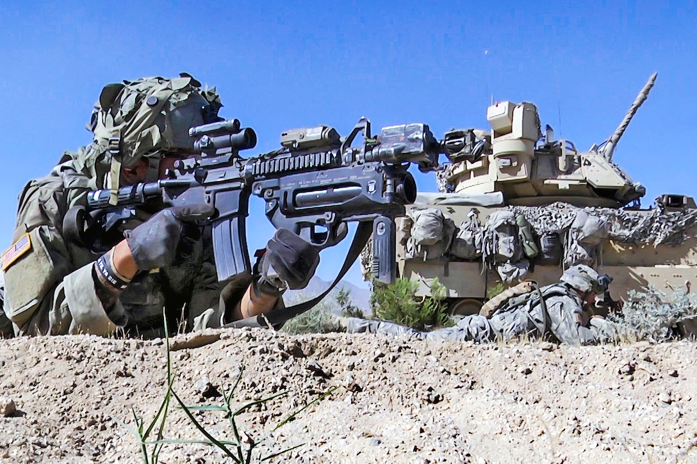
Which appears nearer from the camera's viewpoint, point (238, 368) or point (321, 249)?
point (238, 368)

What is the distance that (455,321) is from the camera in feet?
33.4

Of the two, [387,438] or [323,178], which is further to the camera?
[323,178]

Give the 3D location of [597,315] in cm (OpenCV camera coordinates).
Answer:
(292, 98, 754)

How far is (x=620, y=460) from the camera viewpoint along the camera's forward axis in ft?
6.95

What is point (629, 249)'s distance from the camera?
11.5m

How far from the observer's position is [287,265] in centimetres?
425

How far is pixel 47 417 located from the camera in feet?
8.81

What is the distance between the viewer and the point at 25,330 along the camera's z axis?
493 cm

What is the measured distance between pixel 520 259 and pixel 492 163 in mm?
2321

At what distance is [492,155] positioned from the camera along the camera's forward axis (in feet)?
41.3

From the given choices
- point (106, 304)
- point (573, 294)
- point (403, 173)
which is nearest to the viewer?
point (403, 173)

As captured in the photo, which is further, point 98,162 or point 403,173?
point 98,162

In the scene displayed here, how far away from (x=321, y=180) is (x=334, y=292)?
6.81m

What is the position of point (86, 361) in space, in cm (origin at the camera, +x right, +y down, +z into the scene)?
(-130, 64, 317)

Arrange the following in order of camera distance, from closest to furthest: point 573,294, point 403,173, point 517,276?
point 403,173
point 573,294
point 517,276

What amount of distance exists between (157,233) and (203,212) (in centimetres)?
35

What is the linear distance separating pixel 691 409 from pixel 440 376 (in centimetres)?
105

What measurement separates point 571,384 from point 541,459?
851mm

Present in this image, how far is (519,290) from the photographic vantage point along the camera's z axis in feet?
25.1

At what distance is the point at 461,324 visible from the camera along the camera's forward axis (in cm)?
659

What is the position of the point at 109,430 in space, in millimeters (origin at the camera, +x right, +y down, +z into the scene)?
(-984, 817, 2641)

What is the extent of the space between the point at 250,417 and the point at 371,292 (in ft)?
27.5
